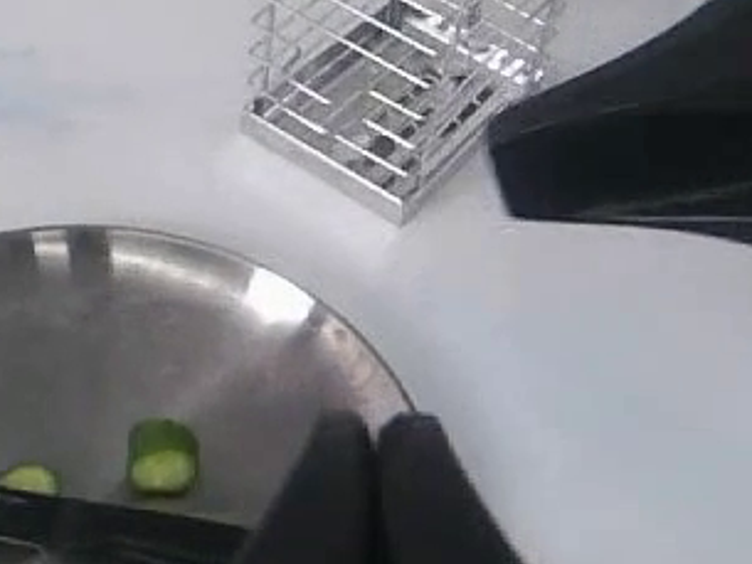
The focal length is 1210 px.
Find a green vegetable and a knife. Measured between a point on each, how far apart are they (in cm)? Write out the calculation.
Green vegetable: at (161, 444), depth ≈ 44.1 cm
Knife: at (146, 543), depth ≈ 42.6 cm
Gap across the image ≈ 3.1 cm
Depth gap = 44.1 - 42.6 = 1.5 cm
Straight-line distance = √(gap across the image² + depth gap²) = √(3.1² + 1.5²) = 3.4 cm
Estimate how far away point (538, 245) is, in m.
0.589
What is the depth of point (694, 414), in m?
0.520
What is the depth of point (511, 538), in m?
0.457
